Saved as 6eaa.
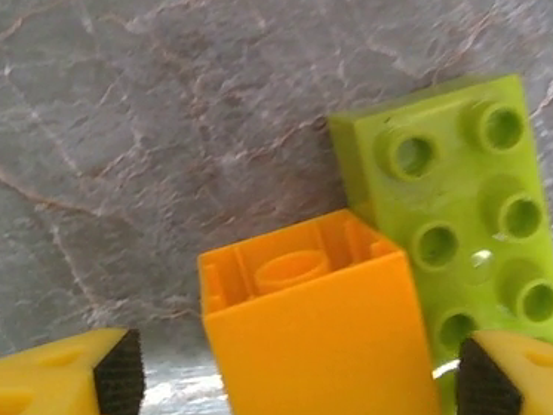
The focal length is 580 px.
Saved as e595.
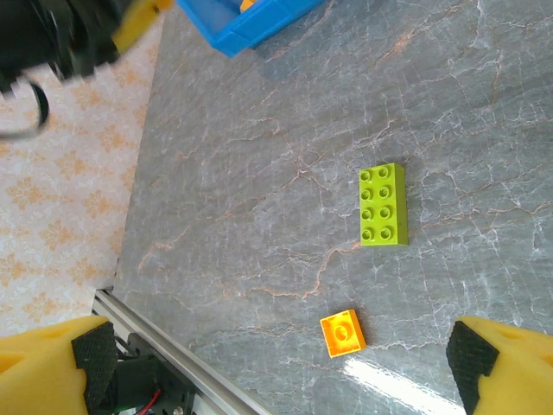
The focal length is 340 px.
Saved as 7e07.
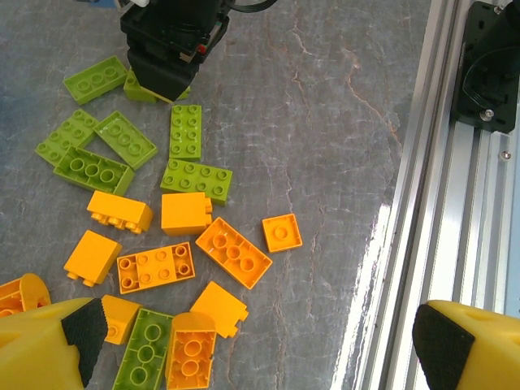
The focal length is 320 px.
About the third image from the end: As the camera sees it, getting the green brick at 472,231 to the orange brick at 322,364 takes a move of 2.7 cm to the left, 1.7 cm down and 1.6 cm back.
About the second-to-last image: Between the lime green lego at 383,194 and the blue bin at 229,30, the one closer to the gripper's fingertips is the lime green lego.
